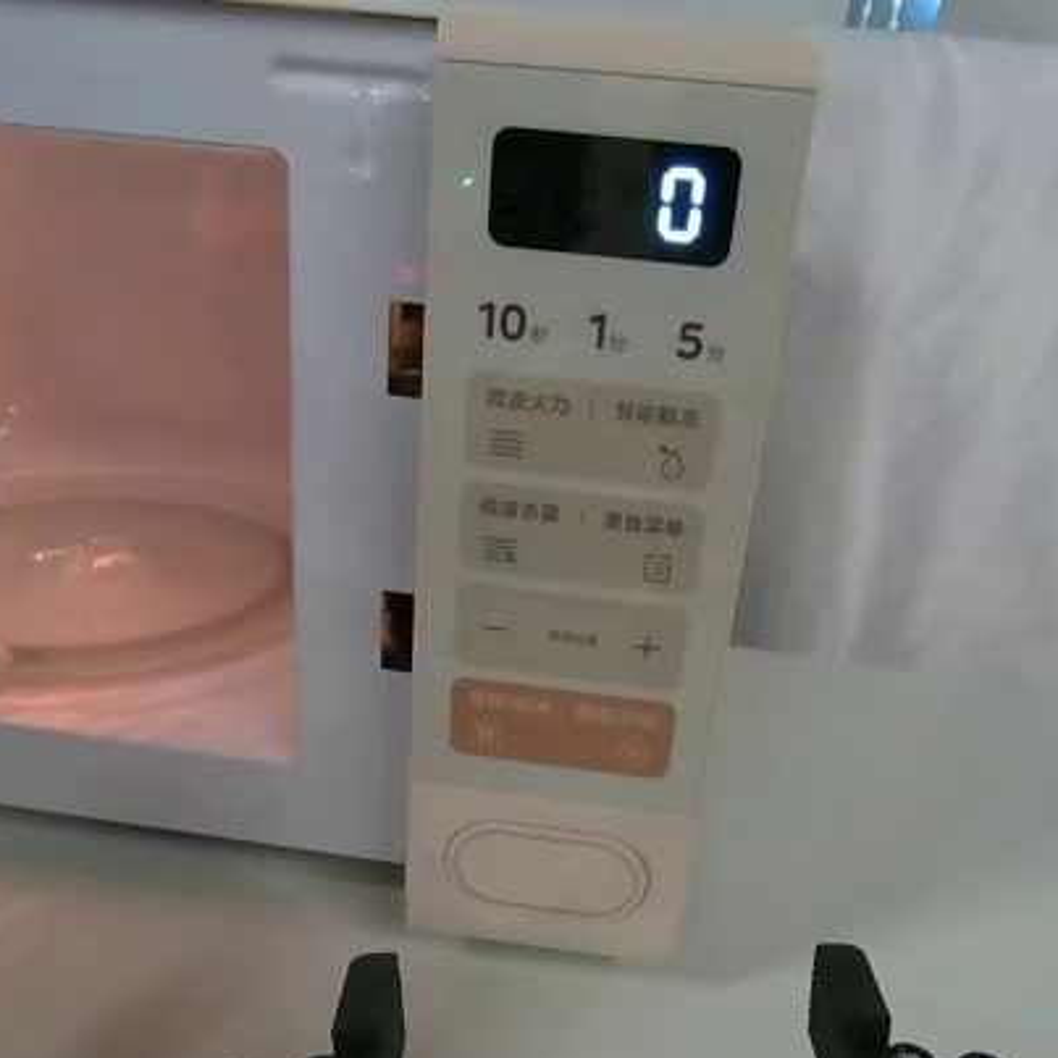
How long is the orange key? Use a full sentence.

The overall length of the orange key works out to 5.9 cm.

Depth check: which is nearer the camera, the button or the control panel? Use a full sentence.

Comparing the button and the control panel, the smaller distance from the camera belongs to the control panel.

distance from camera to the orange key? Use a full sentence.

The image puts the orange key at a depth of 27.4 cm.

